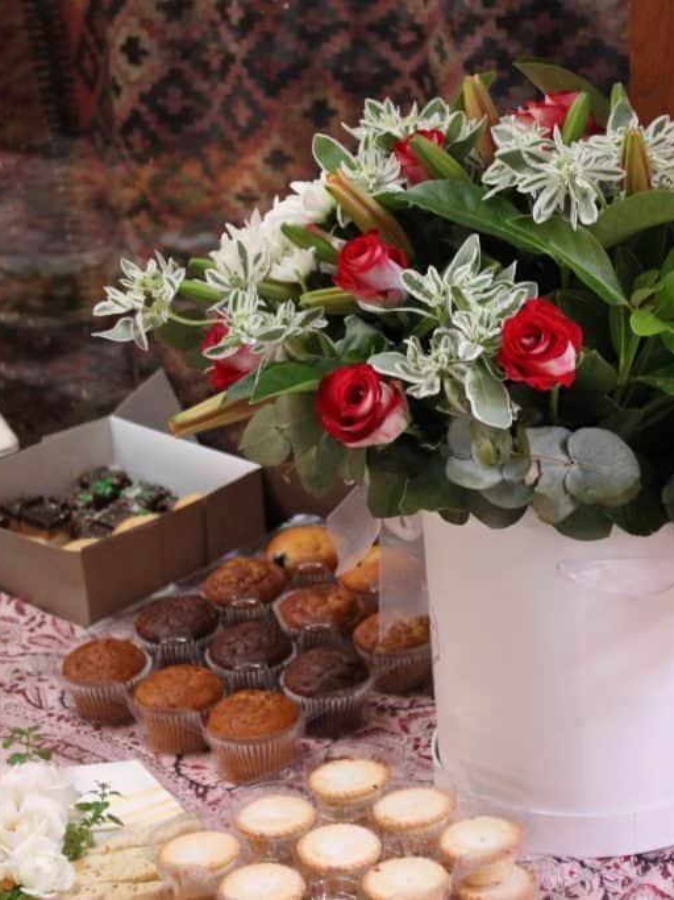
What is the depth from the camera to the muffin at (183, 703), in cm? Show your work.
Edge pixels: (129, 694), (224, 694)
True size parallel to the image plane ~ 10.1 cm
Size in the image = 224 - 129 = 95 px
Focal length ~ 1550 px
Depth = focal length * true size / size in the image = 1550 * 10.1 / 95 = 164.8 cm
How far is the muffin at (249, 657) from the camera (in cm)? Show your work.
Edge pixels: (204, 652), (293, 652)
True size parallel to the image plane ~ 9.9 cm
Size in the image = 293 - 204 = 89 px
Depth = focal length * true size / size in the image = 1550 * 9.9 / 89 = 172.4 cm
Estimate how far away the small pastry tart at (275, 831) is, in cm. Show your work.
Edge pixels: (233, 820), (318, 820)
True size parallel to the image plane ~ 7.6 cm
Size in the image = 318 - 233 = 85 px
Depth = focal length * true size / size in the image = 1550 * 7.6 / 85 = 138.6 cm
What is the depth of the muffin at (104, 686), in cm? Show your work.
Edge pixels: (104, 636), (104, 726)
True size parallel to the image plane ~ 10.0 cm
Size in the image = 726 - 636 = 90 px
Depth = focal length * true size / size in the image = 1550 * 10.0 / 90 = 172.2 cm
